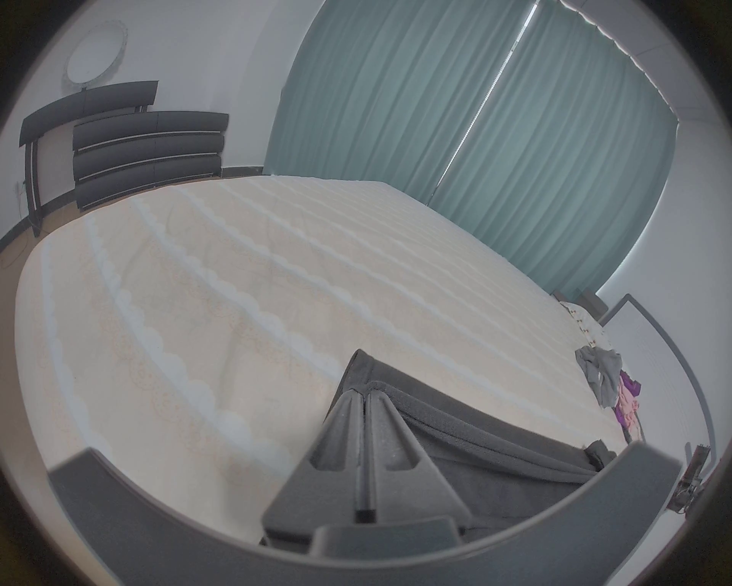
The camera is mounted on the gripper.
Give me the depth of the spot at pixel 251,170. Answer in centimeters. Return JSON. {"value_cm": 197.7}
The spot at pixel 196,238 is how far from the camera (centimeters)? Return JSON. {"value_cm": 19.0}
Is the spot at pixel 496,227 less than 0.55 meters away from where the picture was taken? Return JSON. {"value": false}
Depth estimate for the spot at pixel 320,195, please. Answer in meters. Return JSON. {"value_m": 0.468}
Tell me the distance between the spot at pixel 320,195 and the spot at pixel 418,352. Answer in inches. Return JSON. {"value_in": 17.5}
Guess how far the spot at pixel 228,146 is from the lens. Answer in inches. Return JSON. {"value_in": 58.7}
